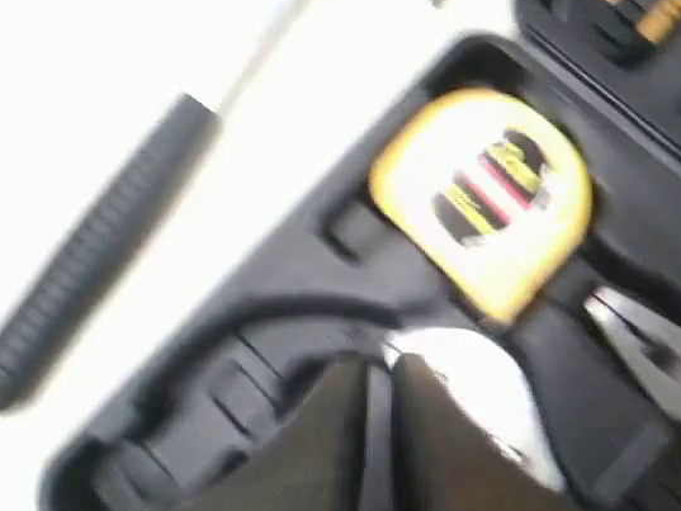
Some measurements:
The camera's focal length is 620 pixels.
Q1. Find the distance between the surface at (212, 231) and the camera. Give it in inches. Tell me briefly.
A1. Roughly 9.4 inches.

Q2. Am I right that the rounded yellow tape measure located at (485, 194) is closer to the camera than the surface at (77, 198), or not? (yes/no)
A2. yes

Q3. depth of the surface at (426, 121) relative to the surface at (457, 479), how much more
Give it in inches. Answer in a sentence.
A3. The surface at (426, 121) is farther by 5.2 inches.

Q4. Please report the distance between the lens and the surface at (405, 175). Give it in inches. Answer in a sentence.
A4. It's about 7.9 inches away.

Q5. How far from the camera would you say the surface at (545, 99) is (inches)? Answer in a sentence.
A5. I'd say 7.8 inches.

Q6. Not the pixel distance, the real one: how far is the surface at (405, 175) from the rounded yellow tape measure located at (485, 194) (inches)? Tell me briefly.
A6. Close to 1.0 inches.

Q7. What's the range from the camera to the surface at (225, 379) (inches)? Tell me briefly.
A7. Around 8.2 inches.

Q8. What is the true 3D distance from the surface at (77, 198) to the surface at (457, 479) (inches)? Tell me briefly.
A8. ~8.6 inches

